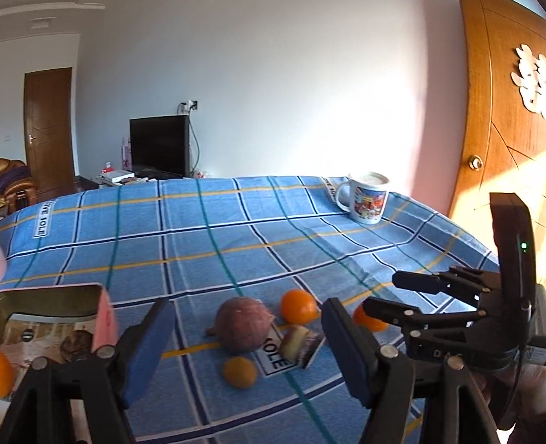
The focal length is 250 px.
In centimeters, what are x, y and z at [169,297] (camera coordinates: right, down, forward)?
(-11.3, 8.3, 25.0)

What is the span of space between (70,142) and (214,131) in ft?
11.009

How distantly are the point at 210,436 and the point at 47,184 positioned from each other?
454.3cm

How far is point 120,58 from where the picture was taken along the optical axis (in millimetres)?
1912

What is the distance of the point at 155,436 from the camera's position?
0.358 feet

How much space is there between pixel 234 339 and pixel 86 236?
0.318 m

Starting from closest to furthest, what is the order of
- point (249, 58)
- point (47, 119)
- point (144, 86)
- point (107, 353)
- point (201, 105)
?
point (107, 353) → point (249, 58) → point (201, 105) → point (144, 86) → point (47, 119)

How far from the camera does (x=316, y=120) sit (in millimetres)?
1239

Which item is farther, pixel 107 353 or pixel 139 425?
pixel 139 425

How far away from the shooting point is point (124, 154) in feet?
6.771

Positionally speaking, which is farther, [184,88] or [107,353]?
[184,88]

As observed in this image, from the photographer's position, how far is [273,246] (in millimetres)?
385

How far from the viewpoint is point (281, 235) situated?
16.63 inches

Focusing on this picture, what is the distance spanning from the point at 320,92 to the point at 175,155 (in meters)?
1.048

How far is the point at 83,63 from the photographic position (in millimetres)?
2393

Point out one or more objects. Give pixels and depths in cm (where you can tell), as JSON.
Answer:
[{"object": "printed mug", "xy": [366, 197], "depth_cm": 48.9}, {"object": "blue checked tablecloth", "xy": [213, 235], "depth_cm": 39.5}, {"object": "wooden door", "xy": [511, 121]}, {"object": "purple-red round fruit", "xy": [244, 325], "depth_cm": 18.3}, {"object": "wrapped snack", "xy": [301, 343], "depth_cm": 18.2}, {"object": "pink tin box", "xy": [28, 312]}]

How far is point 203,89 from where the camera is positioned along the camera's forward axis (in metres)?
1.528

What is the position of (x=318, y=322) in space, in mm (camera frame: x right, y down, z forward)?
(49, 104, 244)
